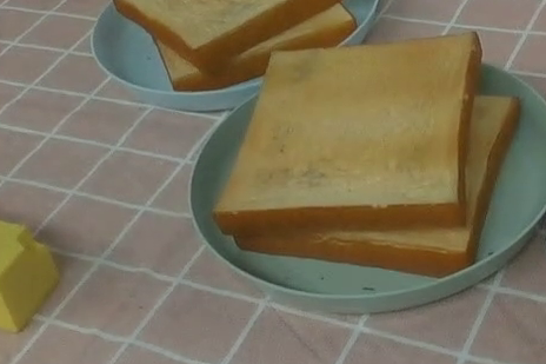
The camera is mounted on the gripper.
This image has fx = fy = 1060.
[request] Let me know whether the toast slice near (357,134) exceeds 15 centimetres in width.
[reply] No.
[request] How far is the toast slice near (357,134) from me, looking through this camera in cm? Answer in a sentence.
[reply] The depth is 50.4 centimetres.
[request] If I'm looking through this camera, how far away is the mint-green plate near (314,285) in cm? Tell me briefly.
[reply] 48.7 centimetres, roughly.
